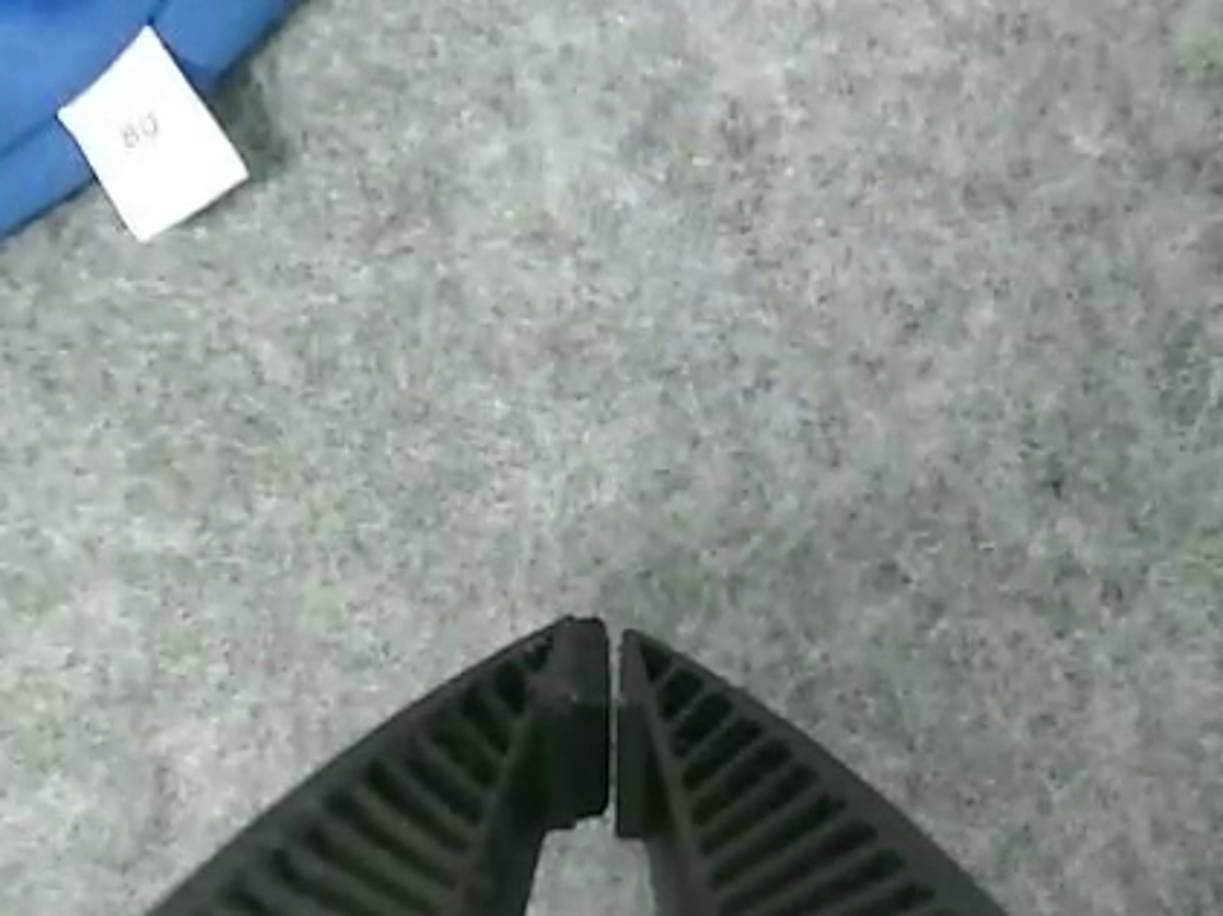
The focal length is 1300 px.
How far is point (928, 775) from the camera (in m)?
0.136
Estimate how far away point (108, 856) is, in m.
0.136
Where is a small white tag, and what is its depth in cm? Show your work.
Location: (163, 160)
Endpoints: (103, 74), (197, 210)
Size in pixels = √((197 − 103)² + (210 − 74)²) = 165 px
True size ≈ 1.6 cm
Depth = focal length × true size / size in pixels = 1300 × 1.6 / 165 = 12.6 cm
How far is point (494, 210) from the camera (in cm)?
14.3
